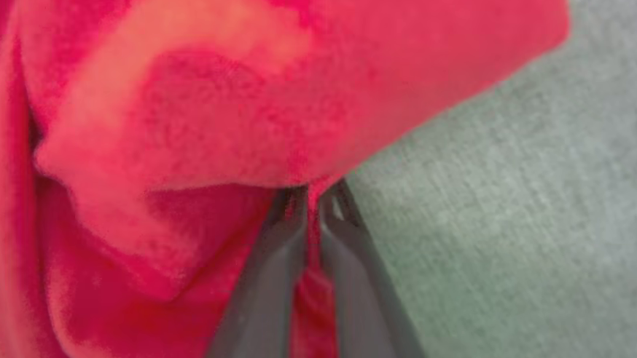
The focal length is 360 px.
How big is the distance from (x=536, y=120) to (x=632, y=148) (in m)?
0.027

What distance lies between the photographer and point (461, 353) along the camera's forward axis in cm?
11.0

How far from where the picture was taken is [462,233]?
9.5cm

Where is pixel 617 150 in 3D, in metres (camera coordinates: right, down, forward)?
(0.074, -0.007, 0.087)

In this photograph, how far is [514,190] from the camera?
9.0cm

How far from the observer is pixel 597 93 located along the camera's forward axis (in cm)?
8.2

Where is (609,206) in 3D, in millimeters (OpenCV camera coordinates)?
(75, 7, 92)

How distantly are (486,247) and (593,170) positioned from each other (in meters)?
0.032

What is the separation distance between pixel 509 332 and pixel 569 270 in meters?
0.025

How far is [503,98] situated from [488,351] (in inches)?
2.97

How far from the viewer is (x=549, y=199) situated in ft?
0.299

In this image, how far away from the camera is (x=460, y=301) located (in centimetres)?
10.3

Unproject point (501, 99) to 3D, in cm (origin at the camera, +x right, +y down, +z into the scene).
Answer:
(4.3, -1.9, 8.3)

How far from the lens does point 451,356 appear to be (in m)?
0.111

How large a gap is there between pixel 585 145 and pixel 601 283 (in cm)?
4.1

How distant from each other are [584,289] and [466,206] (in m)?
0.044

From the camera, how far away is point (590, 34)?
7.8 centimetres

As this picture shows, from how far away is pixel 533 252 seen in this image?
0.097 m
